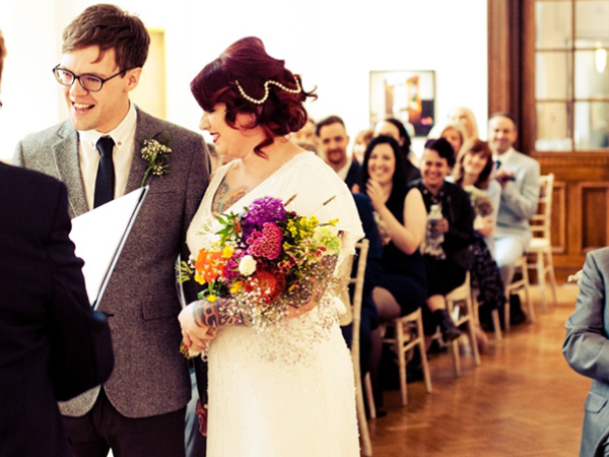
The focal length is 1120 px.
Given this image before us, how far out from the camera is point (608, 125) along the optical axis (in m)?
12.3

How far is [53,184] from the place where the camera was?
1.88 meters

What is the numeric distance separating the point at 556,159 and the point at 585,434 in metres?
8.53

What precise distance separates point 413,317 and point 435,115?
18.4 ft

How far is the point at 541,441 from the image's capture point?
6.08 metres

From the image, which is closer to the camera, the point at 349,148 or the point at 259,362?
the point at 259,362

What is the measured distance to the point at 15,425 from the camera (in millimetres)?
1863

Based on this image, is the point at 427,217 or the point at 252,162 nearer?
the point at 252,162

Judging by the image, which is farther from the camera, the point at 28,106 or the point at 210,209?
the point at 28,106

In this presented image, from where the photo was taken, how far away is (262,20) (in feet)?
37.8

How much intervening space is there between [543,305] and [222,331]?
26.2 feet

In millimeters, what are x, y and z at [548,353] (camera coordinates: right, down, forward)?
(1819, 935, 8474)

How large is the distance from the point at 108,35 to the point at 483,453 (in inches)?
146

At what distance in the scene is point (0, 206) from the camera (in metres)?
1.80

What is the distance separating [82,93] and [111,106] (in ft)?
0.30

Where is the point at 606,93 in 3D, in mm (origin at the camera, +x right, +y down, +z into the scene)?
(3260, -1454, 12264)

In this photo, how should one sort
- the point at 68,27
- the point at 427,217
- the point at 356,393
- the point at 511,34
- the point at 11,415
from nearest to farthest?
the point at 11,415 → the point at 68,27 → the point at 356,393 → the point at 427,217 → the point at 511,34

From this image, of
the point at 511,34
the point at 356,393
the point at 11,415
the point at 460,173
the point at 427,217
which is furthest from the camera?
the point at 511,34

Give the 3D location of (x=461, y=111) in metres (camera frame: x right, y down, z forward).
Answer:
(1.40, -1.05, 10.11)

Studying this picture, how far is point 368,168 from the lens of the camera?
7014 millimetres

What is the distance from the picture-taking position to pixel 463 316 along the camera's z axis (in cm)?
923

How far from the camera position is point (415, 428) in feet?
21.0

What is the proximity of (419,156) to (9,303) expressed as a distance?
11038 mm
